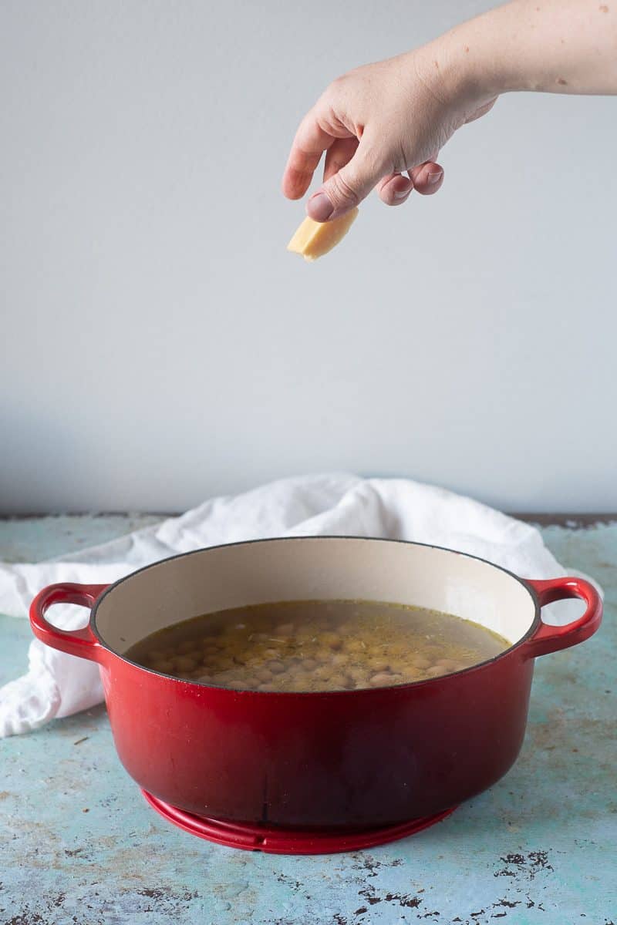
For a two-finger grasp, how wide is the yellow cheese chunk?
approx. 2.6 centimetres
So which is larger, the yellow cheese chunk or else the red enameled pot?
the red enameled pot
Can you estimate how far the red enameled pot at pixel x=335, y=726 is from the yellow cheese chunk at pixel x=320, y=236?
approx. 36.8 centimetres
What's the depth of the yellow cheese chunk in this frame?
approx. 107.7 centimetres
How far into the scene is the red enameled pot, counting from the camera?
approx. 89.4 centimetres
